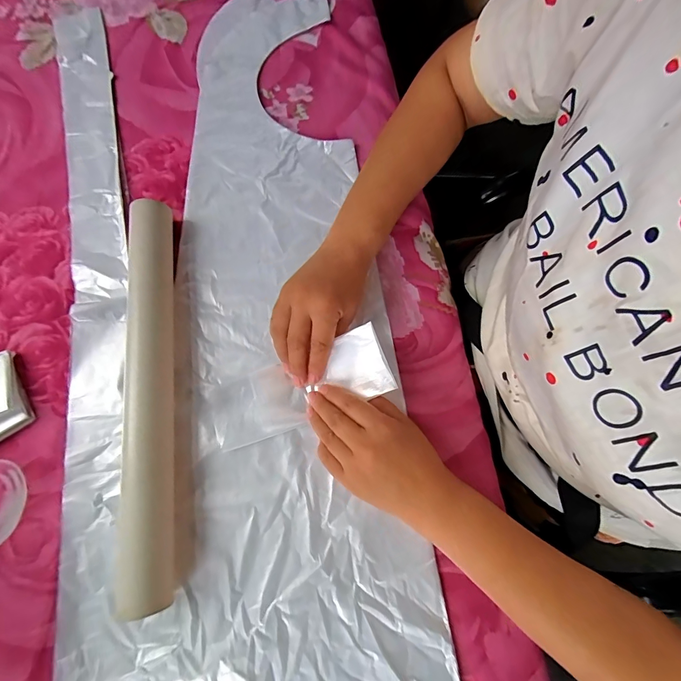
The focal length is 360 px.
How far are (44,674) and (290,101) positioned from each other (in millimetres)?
593

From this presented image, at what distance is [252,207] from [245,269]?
0.076m

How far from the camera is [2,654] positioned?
280 millimetres

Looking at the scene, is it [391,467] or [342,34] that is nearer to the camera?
[391,467]

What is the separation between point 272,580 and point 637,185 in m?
0.366

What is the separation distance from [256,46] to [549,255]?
456mm

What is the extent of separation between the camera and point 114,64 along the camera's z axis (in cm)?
44.4

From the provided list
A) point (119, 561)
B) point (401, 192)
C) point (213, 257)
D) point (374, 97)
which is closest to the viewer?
point (119, 561)

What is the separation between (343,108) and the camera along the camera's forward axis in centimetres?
43.3

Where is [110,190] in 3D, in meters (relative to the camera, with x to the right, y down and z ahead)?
(-0.254, -0.165, 0.394)

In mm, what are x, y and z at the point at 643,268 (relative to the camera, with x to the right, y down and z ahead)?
(161, -39, 191)

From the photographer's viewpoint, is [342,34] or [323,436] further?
[342,34]

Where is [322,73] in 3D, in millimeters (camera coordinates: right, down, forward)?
(-22, -333, 446)

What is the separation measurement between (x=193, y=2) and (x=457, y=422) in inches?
24.47

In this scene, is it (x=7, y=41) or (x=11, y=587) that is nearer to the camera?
(x=11, y=587)

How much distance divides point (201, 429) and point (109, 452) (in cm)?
8.3

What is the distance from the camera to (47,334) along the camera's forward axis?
1.145 feet

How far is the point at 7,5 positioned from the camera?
0.462 meters

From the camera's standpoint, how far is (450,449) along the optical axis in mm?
330

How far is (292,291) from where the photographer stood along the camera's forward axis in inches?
12.45

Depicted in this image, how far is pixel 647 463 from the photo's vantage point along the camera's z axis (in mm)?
198

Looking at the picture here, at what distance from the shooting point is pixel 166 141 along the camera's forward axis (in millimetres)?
413

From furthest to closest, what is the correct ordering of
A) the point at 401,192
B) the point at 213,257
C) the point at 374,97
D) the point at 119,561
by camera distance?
the point at 374,97 → the point at 213,257 → the point at 401,192 → the point at 119,561
